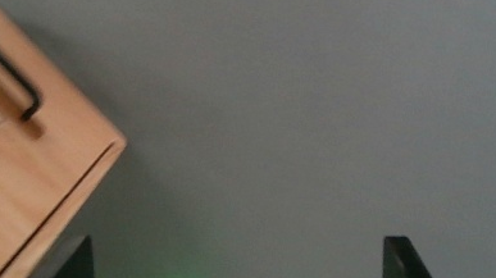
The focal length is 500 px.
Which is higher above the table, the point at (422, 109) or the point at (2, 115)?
point at (2, 115)
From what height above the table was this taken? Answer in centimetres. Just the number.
59.1
